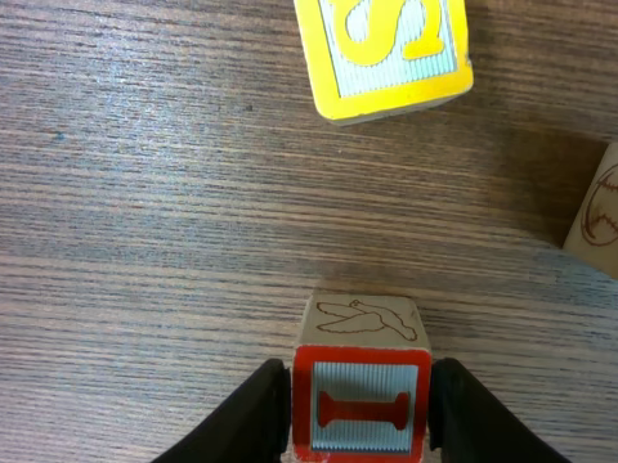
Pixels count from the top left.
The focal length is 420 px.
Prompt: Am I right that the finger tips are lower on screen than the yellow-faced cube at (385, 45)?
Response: yes

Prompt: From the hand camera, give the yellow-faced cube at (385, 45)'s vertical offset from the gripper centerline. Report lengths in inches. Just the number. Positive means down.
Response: -2.7

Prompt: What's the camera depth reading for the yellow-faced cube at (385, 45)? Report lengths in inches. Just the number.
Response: 3.0

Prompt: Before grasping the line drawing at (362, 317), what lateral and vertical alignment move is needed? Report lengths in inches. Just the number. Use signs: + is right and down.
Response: [0.0, -0.3]

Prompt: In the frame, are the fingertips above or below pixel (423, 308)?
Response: below

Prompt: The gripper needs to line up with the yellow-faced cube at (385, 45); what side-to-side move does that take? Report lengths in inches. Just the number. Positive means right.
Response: 0.2

